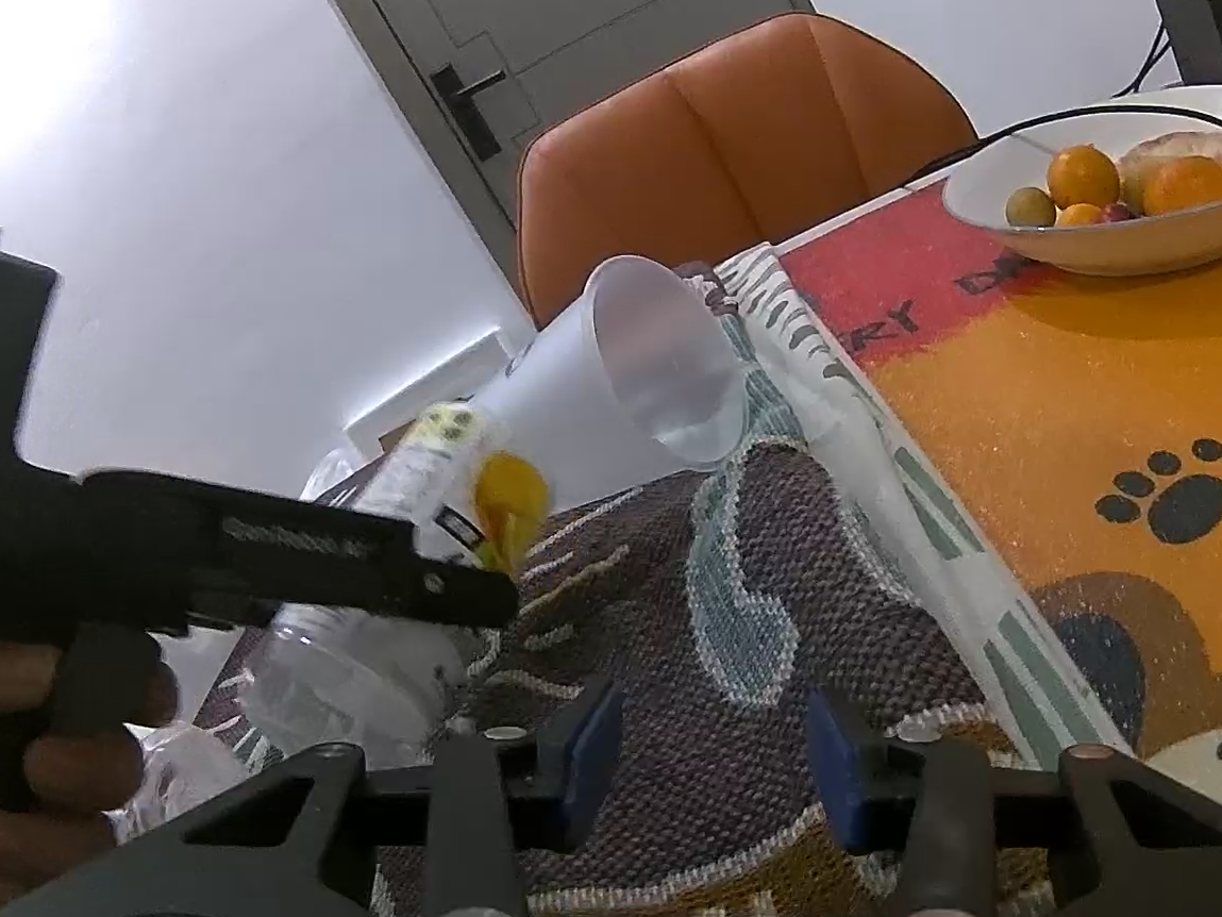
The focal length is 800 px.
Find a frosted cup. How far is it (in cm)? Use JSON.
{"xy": [625, 392], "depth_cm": 26.5}
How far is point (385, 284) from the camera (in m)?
1.631
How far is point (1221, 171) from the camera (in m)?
0.253
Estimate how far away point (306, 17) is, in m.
1.303
